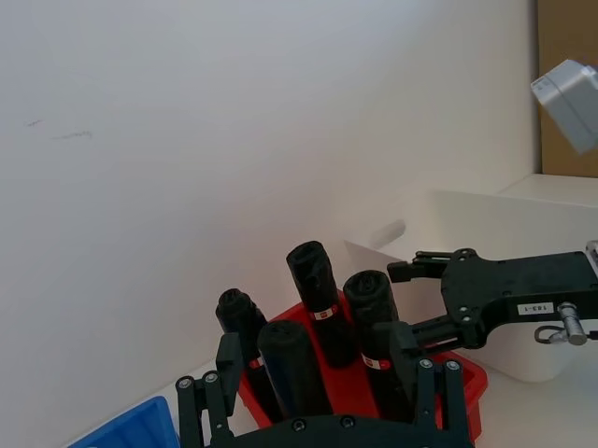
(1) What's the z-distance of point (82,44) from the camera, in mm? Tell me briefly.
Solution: Around 402 millimeters.
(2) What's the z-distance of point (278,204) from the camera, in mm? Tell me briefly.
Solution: Around 548 millimeters.
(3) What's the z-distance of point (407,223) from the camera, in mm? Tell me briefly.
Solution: Around 608 millimeters.
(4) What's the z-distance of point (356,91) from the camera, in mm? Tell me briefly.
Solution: Around 579 millimeters.
